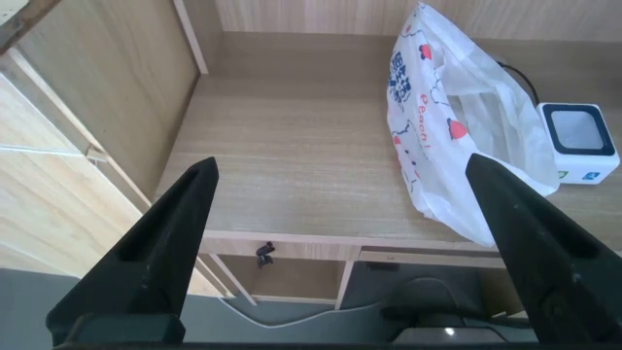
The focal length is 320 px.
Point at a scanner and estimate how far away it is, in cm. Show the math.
Position in the image: (578, 136)
Endpoints: (570, 103), (594, 184)
Span in pixels = √((594 − 570)² + (184 − 103)²) = 84 px
Physical span ≈ 11.5 cm
Depth = focal length × physical span ÷ span in pixels = 320 × 11.5 ÷ 84 = 43.8 cm
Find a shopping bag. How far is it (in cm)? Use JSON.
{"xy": [457, 126], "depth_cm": 34.6}
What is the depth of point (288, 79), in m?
0.561
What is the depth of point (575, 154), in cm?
41.0
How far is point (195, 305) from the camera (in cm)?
96.7
